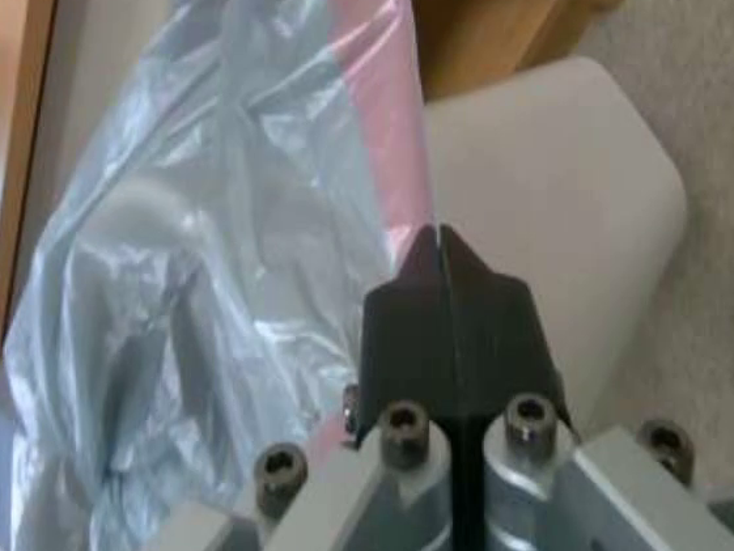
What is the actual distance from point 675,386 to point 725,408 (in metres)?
0.039

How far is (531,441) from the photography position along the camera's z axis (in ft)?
0.297

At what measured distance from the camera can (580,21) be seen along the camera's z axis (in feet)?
1.815

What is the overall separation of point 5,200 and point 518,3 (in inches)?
16.30

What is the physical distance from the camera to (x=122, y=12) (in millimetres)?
386

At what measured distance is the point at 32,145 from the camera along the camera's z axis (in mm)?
411

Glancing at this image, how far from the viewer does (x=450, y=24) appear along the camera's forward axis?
618mm

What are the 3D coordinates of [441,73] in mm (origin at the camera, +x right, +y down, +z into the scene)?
(75, -152, 630)

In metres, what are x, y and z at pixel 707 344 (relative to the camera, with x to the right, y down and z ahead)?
(0.254, 0.039, 0.471)

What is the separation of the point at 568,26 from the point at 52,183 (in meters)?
0.425

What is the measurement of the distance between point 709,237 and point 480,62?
230 mm

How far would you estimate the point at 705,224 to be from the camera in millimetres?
474

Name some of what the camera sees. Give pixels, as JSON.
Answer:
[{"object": "trash can", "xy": [560, 162]}, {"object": "pink band", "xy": [378, 70]}]

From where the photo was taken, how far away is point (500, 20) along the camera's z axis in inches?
22.17

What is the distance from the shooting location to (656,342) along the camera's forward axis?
19.94 inches
